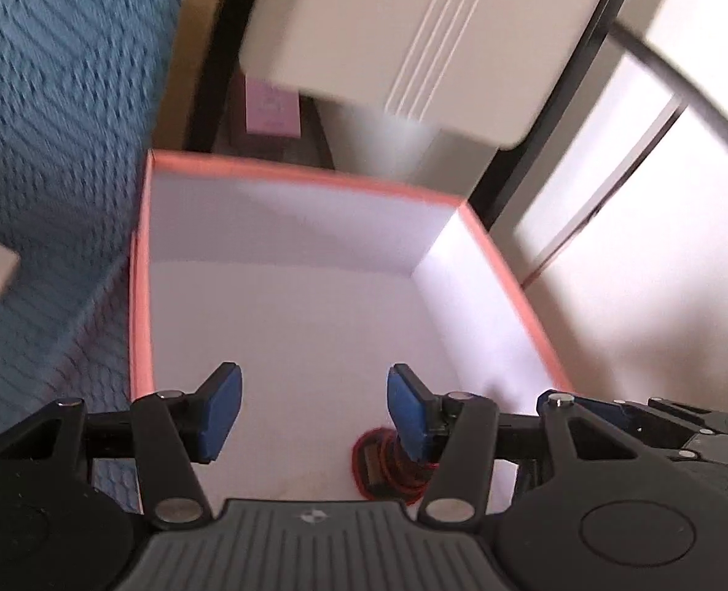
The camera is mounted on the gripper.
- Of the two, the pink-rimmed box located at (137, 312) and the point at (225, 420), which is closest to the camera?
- That would be the point at (225, 420).
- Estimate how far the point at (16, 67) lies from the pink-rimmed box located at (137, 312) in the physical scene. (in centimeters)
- ~20.3 centimeters
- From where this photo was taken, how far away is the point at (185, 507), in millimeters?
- Roughly 61 millimeters.
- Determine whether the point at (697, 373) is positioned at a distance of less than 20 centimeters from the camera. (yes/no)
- No.
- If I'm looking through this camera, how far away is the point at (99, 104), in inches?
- The depth is 10.6 inches.
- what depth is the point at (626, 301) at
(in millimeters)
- 435 millimeters or so.
